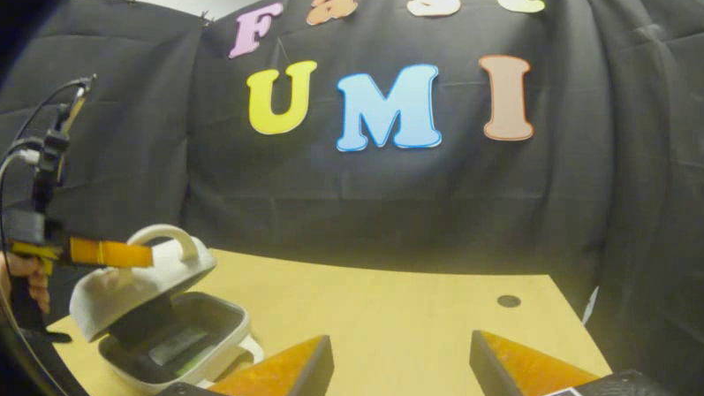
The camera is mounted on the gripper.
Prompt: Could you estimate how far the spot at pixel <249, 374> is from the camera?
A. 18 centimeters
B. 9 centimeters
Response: B. 9 centimeters

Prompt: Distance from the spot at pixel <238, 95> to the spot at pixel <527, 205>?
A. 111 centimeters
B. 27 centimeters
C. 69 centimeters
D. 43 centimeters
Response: A. 111 centimeters

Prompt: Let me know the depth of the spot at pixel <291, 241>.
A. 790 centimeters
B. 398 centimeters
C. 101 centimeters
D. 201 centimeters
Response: C. 101 centimeters

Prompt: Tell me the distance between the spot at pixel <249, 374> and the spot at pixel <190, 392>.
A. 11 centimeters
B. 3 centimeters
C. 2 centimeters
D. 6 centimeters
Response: B. 3 centimeters

